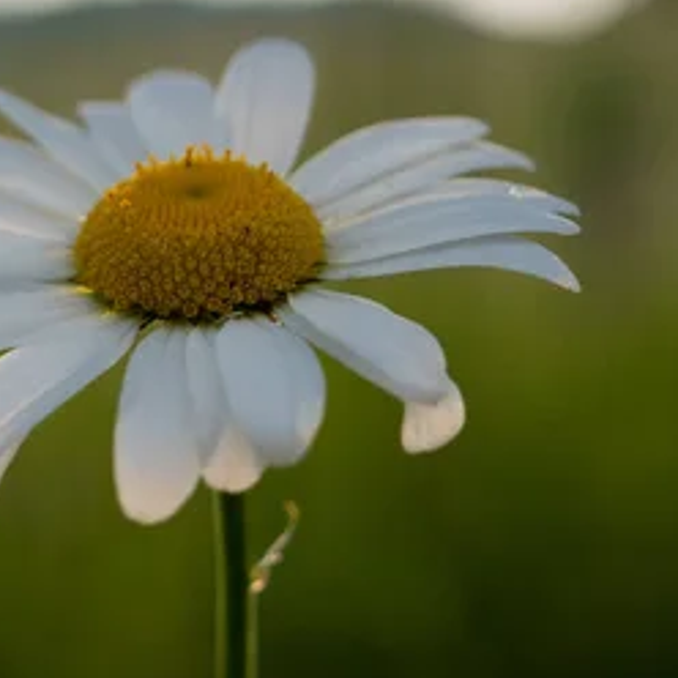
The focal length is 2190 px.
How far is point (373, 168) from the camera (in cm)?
15.1
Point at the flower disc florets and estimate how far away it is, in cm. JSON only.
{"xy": [198, 239], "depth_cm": 13.8}
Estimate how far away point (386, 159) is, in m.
0.150
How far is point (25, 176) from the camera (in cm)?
15.8
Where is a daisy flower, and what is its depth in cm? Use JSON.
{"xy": [179, 274], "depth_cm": 13.8}
